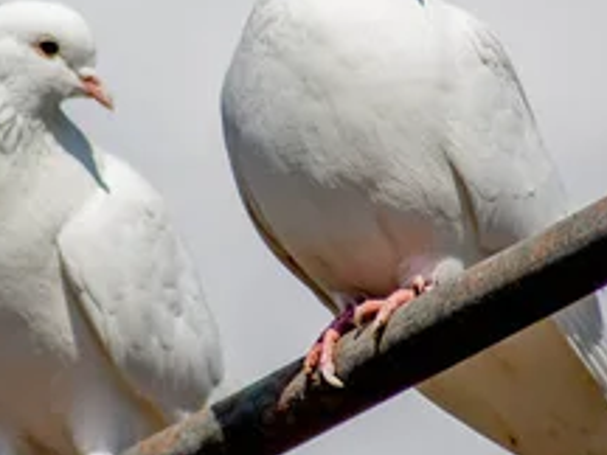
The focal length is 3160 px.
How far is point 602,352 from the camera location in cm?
1177

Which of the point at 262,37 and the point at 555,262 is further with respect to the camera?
the point at 262,37

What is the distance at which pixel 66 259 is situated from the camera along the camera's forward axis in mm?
12959

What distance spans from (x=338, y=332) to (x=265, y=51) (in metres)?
1.42

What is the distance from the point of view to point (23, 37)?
527 inches

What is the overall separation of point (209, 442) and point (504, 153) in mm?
2563

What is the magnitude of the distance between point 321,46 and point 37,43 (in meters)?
2.26

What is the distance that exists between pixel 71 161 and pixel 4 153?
31 centimetres

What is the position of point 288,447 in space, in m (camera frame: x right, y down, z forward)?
(-0.05, 0.66, 9.47)

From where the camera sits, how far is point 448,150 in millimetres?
11559

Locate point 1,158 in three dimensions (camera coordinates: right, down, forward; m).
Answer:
(-1.25, -0.28, 13.06)

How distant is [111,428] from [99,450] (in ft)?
0.36

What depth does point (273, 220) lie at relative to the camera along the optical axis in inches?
458

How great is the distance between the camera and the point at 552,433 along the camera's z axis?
469 inches

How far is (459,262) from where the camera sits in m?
11.7

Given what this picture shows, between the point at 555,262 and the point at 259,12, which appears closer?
the point at 555,262

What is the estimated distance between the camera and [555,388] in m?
11.8

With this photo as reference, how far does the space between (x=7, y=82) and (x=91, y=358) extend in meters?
1.22

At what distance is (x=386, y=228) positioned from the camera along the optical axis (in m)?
11.5

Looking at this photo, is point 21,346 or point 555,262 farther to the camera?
point 21,346

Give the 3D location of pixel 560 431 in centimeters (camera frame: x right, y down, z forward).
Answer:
(96, 76, 1190)
